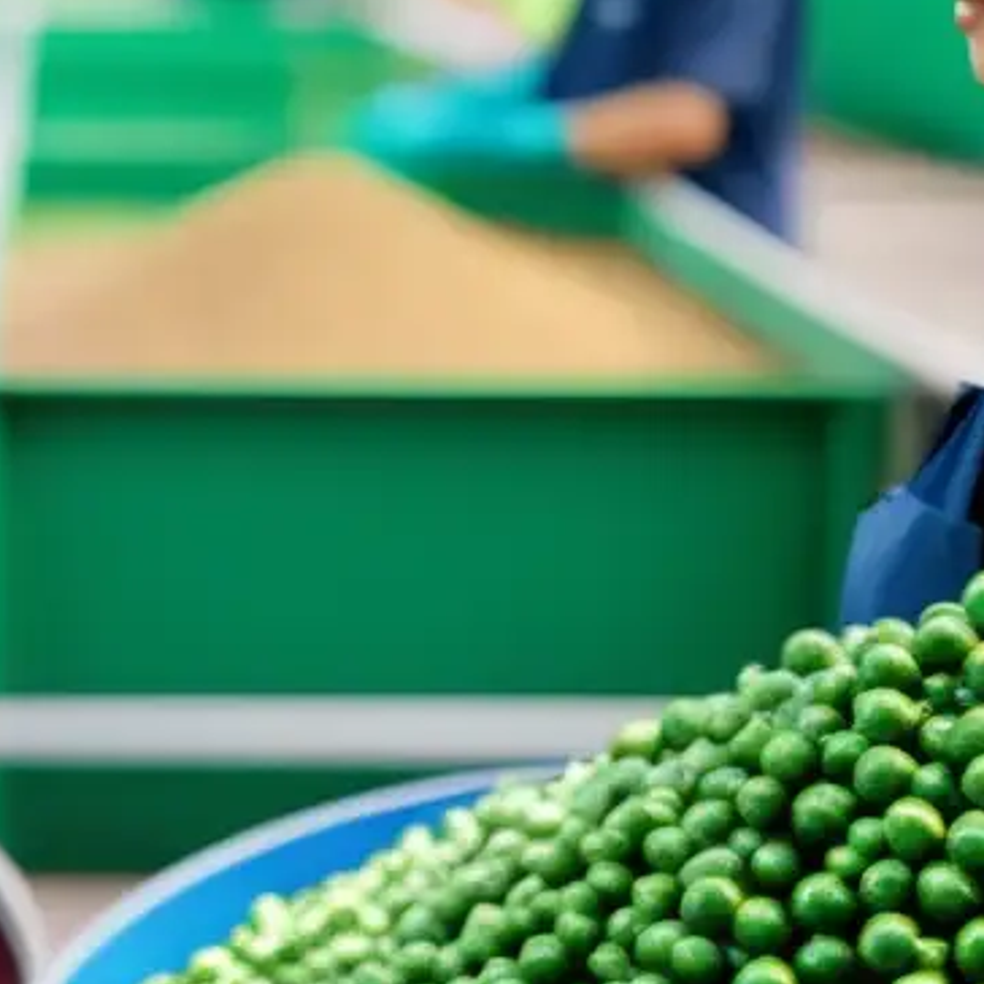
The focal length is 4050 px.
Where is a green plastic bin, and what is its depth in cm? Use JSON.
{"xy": [396, 542], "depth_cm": 413.0}
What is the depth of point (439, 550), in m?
4.134
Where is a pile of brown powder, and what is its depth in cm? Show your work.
Pixel: (350, 293)
Opposite edges: (1, 279), (771, 358)
Size in the image = sqrt((771 - 1)^2 + (358 - 279)^2) = 774 px
True size ≈ 88.4 cm
Depth = focal length * true size / size in the image = 4050 * 88.4 / 774 = 462.6 cm
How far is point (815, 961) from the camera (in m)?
2.904
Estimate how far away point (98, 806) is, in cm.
421.1
